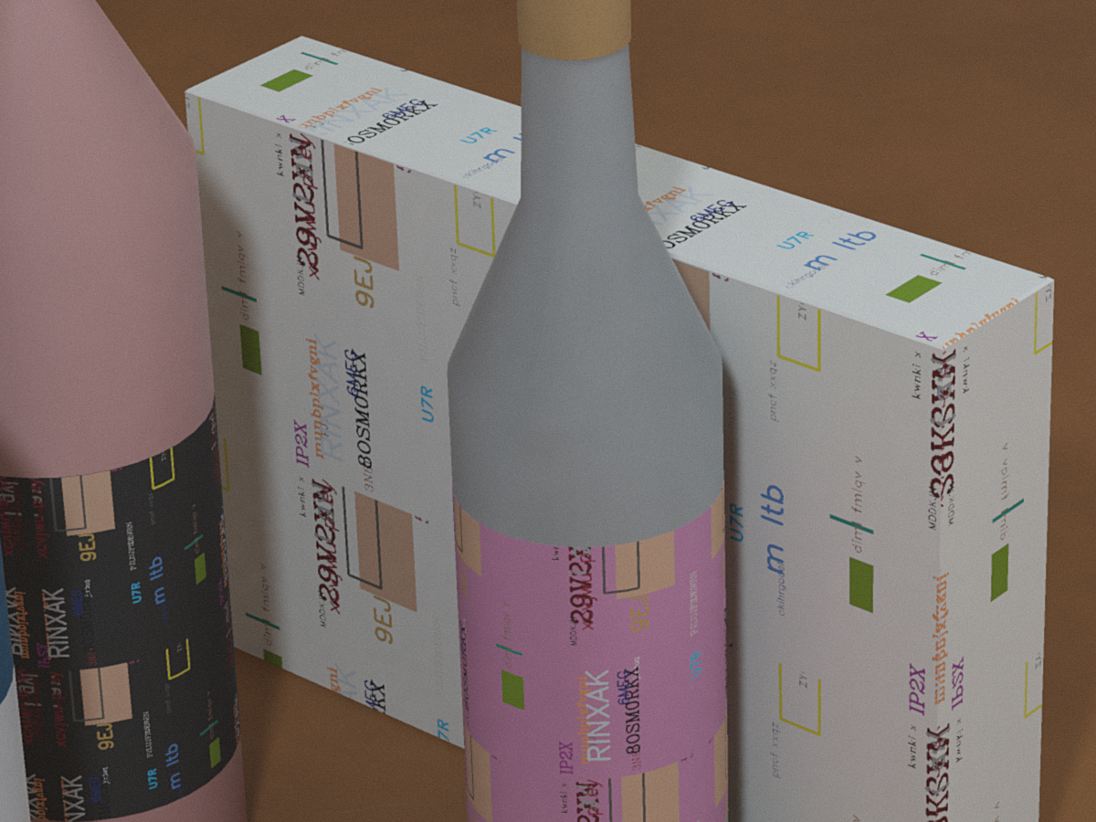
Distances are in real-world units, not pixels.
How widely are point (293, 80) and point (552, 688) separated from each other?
0.778ft

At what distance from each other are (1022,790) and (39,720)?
28.8 cm

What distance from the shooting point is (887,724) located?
1219 millimetres

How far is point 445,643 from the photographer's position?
4.381ft

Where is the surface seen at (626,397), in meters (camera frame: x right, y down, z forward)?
(0.021, -0.004, 1.145)

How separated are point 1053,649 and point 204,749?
0.299 metres

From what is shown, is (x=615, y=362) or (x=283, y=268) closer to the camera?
(x=615, y=362)

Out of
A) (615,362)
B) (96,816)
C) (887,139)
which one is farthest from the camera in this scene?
(887,139)

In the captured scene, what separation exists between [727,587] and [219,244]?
208 mm

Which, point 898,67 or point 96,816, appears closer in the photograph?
point 96,816

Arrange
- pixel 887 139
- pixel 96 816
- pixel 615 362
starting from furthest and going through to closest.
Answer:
pixel 887 139
pixel 96 816
pixel 615 362

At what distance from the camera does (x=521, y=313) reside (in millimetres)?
1147

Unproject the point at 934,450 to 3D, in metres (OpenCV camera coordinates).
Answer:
(0.106, 0.011, 1.165)

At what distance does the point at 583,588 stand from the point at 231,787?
0.166 metres

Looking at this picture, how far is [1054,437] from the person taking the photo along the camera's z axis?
1519 mm

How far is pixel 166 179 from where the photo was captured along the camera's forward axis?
1.177 metres

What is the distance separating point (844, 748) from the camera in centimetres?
123.4

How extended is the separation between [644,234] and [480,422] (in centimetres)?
6.8

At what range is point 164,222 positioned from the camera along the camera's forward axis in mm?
1179

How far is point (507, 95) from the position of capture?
70.73 inches

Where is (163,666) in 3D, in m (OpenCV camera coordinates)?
(-0.111, 0.074, 1.235)

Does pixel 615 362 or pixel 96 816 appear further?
pixel 96 816

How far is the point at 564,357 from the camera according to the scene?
114.3 cm
